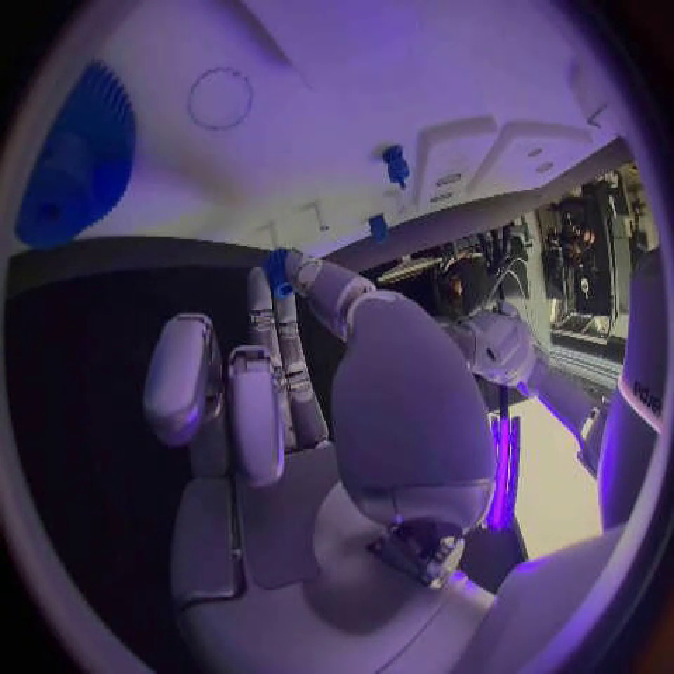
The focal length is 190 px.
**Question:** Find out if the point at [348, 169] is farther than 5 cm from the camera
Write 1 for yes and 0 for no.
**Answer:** 1

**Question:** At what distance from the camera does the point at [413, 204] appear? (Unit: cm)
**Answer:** 19.1 cm

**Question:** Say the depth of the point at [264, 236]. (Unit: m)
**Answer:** 0.167 m

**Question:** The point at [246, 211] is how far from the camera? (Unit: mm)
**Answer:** 118 mm

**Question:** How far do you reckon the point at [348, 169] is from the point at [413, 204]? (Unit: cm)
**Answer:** 12.1 cm

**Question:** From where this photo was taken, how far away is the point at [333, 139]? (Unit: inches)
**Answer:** 3.2 in

